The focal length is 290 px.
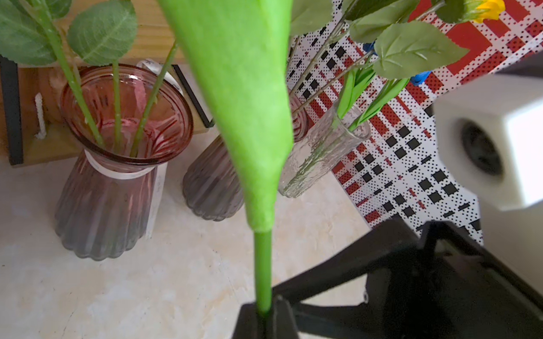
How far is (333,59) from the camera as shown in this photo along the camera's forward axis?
0.695m

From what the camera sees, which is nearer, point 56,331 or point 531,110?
point 531,110

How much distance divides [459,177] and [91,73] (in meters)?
0.252

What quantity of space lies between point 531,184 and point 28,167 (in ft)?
1.554

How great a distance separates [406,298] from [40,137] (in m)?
0.439

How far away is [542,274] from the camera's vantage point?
10.8 centimetres

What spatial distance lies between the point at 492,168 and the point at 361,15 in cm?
23.7

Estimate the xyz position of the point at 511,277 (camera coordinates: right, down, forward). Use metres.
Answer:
(0.095, 0.040, 0.120)

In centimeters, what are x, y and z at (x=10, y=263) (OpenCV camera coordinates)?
(-28.4, 9.5, 30.9)

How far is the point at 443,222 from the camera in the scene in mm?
155

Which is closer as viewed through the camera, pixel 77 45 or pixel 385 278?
pixel 385 278

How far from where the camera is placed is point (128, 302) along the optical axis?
0.351 meters

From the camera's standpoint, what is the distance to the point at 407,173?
25.55 inches

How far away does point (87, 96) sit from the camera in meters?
0.221

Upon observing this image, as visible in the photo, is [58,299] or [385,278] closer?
[385,278]

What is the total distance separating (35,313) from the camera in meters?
0.302

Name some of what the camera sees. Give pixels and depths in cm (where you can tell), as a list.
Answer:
- stem [263, 269]: 7.9 cm
- leaf [229, 33]

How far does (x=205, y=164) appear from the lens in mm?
408
